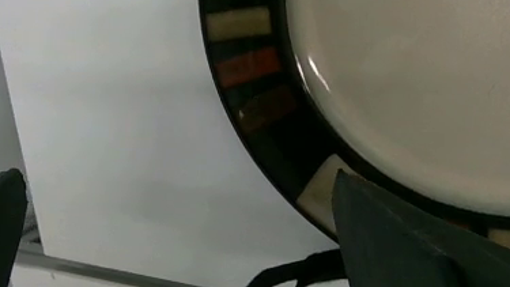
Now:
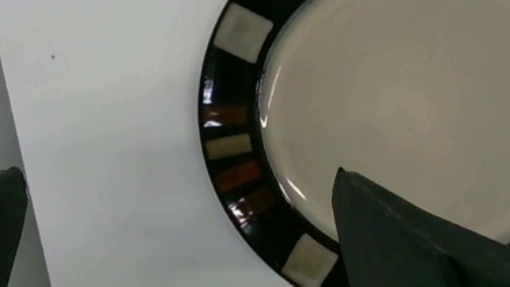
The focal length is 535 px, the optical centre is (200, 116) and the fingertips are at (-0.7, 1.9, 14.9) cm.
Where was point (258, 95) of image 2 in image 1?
out of view
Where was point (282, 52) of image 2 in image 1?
out of view
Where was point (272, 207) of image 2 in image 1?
[292, 113]
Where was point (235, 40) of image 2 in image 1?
out of view
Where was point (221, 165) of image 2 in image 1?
[225, 49]
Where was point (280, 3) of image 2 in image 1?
out of view
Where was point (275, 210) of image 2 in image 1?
[295, 118]
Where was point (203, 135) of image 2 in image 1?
[203, 5]
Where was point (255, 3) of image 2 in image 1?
out of view
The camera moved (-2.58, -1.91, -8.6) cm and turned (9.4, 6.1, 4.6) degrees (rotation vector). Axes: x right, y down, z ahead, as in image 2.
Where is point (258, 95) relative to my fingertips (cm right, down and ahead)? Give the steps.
Match in image 1: out of view, so can't triangulate
Estimated depth ≈ 30.1 cm
Right of the camera = (x − centre x) × depth ÷ focal length = (258 − 200) × 30.1 ÷ 535 = 3.3 cm
Down from the camera = (y − centre y) × depth ÷ focal length = (95 − 116) × 30.1 ÷ 535 = -1.2 cm
From the fingertips = (right, down, depth) − fingertips = (3.3, -1.2, 30.1) − (-0.7, 1.9, 14.9) = (4.0, -3.1, 15.2) cm
Would the fingertips close on that exact spot? no
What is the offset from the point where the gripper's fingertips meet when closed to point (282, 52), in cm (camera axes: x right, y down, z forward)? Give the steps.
Match in image 1: out of view, so can't triangulate
Estimated depth ≈ 29.5 cm
Right of the camera = (x − centre x) × depth ÷ focal length = (282 − 200) × 29.5 ÷ 535 = 4.5 cm
Down from the camera = (y − centre y) × depth ÷ focal length = (52 − 116) × 29.5 ÷ 535 = -3.5 cm
From the fingertips = (right, down, depth) − fingertips = (4.5, -3.5, 29.5) − (-0.7, 1.9, 14.9) = (5.2, -5.4, 14.6) cm
Would the fingertips close on that exact spot? no
